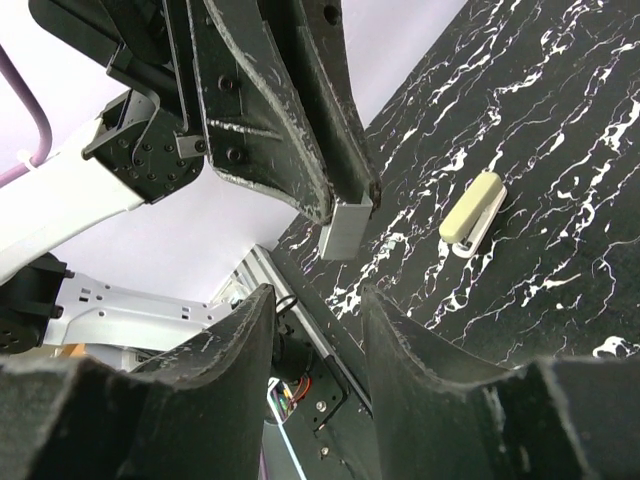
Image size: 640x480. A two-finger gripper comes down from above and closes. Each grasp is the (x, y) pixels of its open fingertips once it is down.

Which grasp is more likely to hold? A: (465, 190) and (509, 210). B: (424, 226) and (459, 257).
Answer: A

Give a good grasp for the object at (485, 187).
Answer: [[455, 200], [502, 223]]

